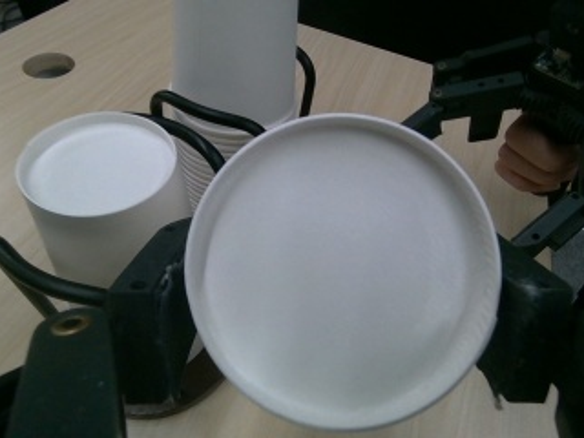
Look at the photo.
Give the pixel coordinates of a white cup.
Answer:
(342, 269)
